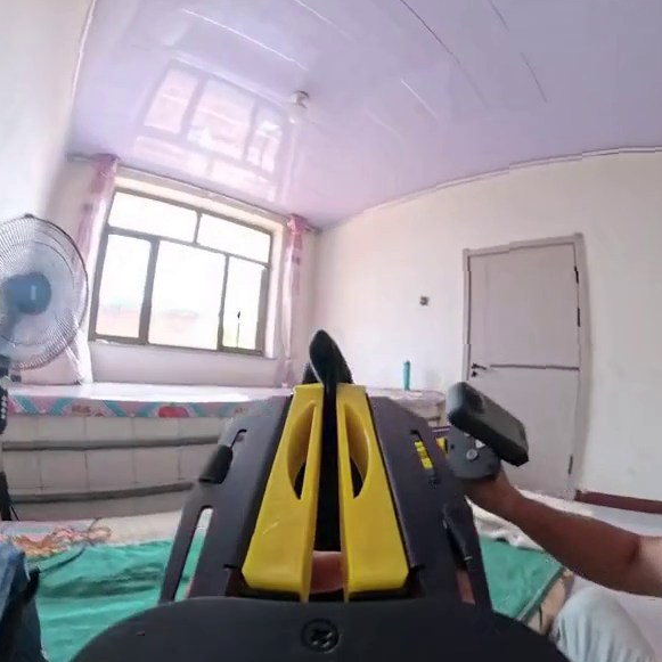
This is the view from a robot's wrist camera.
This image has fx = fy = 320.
Where along the depth axis is the spot at (268, 312), counting from the camera? About 3.83 m.
Depth reading at the spot at (450, 295)? About 3.03 m.
Can you tell how far the spot at (294, 103) is from the camera? About 2.40 m.
If I drew a straight line from the spot at (586, 367) to the spot at (268, 312), how long would it be? About 3.31 m.
